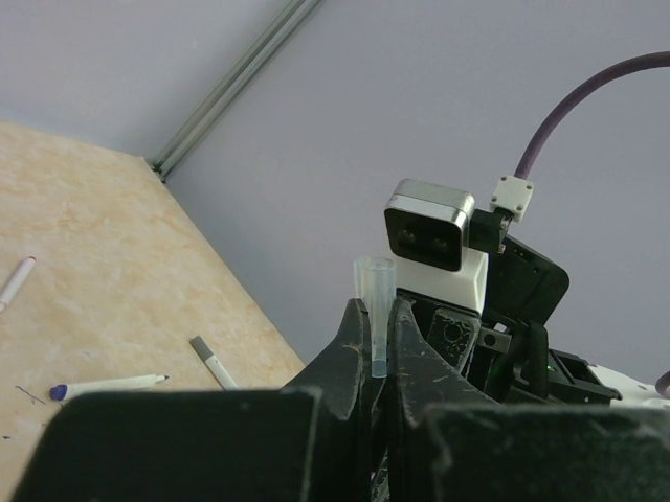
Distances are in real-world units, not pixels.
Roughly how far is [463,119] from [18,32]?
58.0 centimetres

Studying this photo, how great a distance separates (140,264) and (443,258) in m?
0.464

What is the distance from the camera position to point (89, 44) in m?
0.619

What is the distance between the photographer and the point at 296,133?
79.4 cm

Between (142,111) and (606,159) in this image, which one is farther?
(142,111)

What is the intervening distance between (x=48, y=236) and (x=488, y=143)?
1.906 feet

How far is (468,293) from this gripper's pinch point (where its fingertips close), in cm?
10.4

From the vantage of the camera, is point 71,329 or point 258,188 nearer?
point 71,329

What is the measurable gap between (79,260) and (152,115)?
358 millimetres

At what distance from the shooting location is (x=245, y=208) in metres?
0.830

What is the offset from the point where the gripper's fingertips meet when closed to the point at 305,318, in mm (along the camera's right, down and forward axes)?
(-64, 96, 633)

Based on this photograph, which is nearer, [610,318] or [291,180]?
[610,318]

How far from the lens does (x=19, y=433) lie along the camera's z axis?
0.344m

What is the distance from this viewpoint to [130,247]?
599 mm

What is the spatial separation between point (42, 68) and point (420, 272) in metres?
0.600

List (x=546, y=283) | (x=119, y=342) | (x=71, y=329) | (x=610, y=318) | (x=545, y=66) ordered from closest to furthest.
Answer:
(x=546, y=283)
(x=71, y=329)
(x=119, y=342)
(x=610, y=318)
(x=545, y=66)

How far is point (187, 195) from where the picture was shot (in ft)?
2.873

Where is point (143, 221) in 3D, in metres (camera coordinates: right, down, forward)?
(-0.267, -0.042, 0.668)

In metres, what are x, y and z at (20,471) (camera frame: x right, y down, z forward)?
(-0.212, 0.150, 0.327)

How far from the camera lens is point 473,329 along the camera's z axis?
0.217 metres

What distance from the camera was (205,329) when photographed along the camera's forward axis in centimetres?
58.6

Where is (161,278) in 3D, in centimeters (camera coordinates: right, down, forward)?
(-21.7, 3.5, 59.8)

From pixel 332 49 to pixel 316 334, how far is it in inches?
19.06

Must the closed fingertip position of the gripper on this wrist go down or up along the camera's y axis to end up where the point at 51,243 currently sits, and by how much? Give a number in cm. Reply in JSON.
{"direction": "up", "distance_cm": 2.8}

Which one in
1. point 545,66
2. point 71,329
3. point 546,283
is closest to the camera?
point 546,283

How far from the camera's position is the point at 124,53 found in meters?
0.661

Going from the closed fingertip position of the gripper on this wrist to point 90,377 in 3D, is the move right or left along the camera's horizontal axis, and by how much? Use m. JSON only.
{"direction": "left", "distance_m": 0.229}
